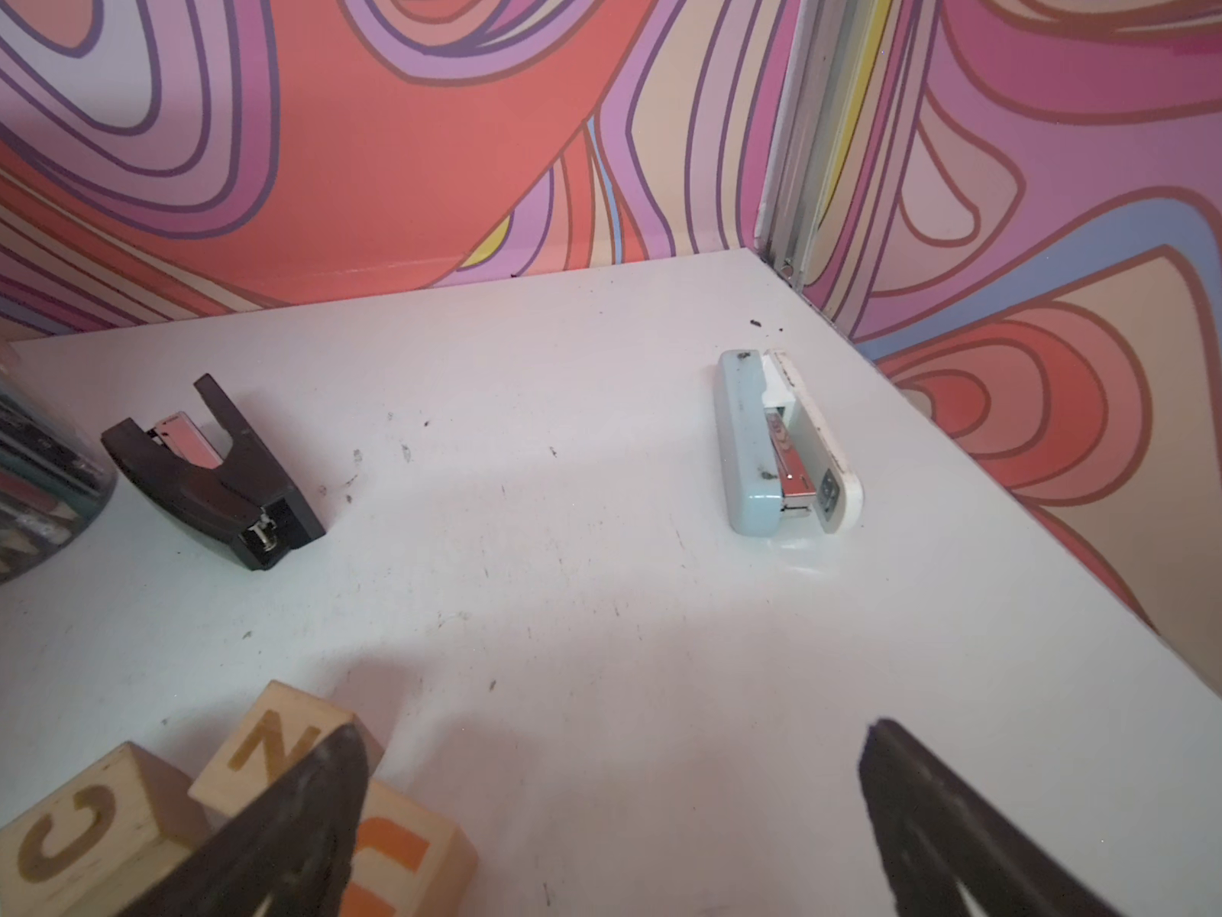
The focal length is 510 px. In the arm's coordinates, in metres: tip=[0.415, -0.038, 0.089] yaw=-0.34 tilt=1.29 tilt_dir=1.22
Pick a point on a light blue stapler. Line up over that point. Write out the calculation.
Light blue stapler: pixel (783, 445)
Spot straight below the gripper: (617, 856)
Offset right in the image ≈ 0.070 m
Offset up in the image ≈ 0.137 m
Image right, in the arm's axes = (cos(yaw), sin(yaw)) = (cos(-0.34), sin(-0.34)) = (0.943, -0.333)
Image up, in the arm's axes = (-sin(yaw), cos(yaw)) = (0.333, 0.943)
Move = offset right × image right + offset up × image up = 0.070 × (0.943, -0.333) + 0.137 × (0.333, 0.943) = (0.112, 0.106) m
Goal = tip + move = (0.415, -0.038) + (0.112, 0.106) = (0.527, 0.068) m
Length of the move = √(0.112² + 0.106²) = 0.154 m
Lined up before the move (within 0.02 m)? 0.154 ≥ 0.02, so no
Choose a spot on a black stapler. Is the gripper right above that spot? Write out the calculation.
Black stapler: pixel (218, 475)
Spot straight below the gripper: (617, 856)
Offset right in the image ≈ -0.166 m
Offset up in the image ≈ 0.112 m
Image right, in the arm's axes = (cos(yaw), sin(yaw)) = (cos(-0.34), sin(-0.34)) = (0.943, -0.333)
Image up, in the arm's axes = (-sin(yaw), cos(yaw)) = (0.333, 0.943)
Move = offset right × image right + offset up × image up = -0.166 × (0.943, -0.333) + 0.112 × (0.333, 0.943) = (-0.119, 0.161) m
Goal = tip + move = (0.415, -0.038) + (-0.119, 0.161) = (0.296, 0.123) m
Length of the move = √((-0.119)² + 0.161²) = 0.200 m
Lined up (within 0.02 m)? 0.200 ≥ 0.02, so no
